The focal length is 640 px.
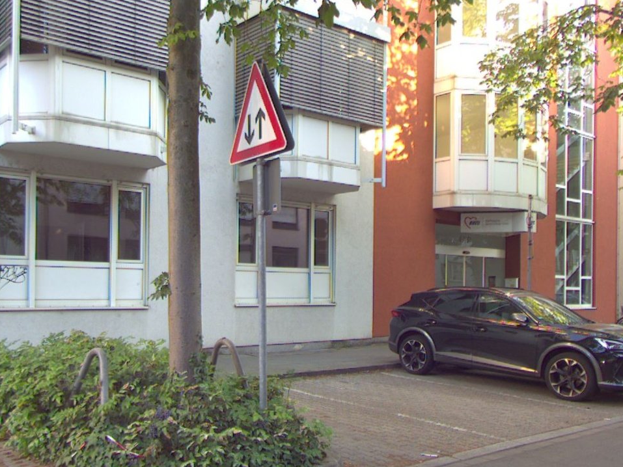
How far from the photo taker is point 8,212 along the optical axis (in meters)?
13.2

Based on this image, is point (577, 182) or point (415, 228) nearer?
point (415, 228)

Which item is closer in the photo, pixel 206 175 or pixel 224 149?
pixel 224 149

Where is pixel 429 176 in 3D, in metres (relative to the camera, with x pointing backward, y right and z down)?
(-17.36, 3.01, -1.41)

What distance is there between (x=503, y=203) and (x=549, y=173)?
508 centimetres

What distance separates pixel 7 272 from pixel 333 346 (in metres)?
6.78

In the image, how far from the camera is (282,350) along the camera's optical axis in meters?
12.6

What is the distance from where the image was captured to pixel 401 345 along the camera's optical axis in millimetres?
11762

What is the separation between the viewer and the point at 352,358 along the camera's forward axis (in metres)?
11.7

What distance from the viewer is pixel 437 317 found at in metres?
11.2

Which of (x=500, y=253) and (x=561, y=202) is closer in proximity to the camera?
(x=500, y=253)

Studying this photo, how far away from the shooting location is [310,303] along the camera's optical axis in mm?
13869

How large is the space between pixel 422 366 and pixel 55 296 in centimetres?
640

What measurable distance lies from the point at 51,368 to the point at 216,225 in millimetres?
6980

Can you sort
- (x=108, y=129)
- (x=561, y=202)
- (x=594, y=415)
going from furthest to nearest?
(x=561, y=202) > (x=108, y=129) > (x=594, y=415)

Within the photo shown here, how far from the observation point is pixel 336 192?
14573mm

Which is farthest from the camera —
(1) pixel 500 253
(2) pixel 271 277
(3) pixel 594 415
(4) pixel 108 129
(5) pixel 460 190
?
(1) pixel 500 253

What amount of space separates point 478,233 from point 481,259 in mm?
819

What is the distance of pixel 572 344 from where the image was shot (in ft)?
31.5

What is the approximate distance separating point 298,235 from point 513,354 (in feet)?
23.7

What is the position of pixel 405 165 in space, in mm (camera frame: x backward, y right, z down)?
(-16737, 2328, -1619)

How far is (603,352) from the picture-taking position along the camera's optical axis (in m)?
9.29

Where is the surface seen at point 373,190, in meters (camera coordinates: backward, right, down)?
(-15.81, 1.43, -0.99)
